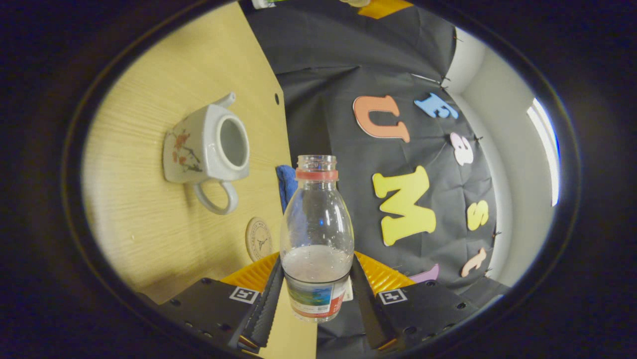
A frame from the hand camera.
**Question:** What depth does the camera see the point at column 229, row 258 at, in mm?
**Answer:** 143

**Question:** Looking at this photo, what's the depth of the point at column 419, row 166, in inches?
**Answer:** 28.6

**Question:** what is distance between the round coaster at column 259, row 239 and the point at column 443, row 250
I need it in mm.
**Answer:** 915

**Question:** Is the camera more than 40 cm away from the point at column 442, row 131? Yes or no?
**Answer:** yes

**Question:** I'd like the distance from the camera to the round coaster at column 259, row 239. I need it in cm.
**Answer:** 23.0

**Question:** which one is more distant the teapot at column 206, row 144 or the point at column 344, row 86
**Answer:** point at column 344, row 86

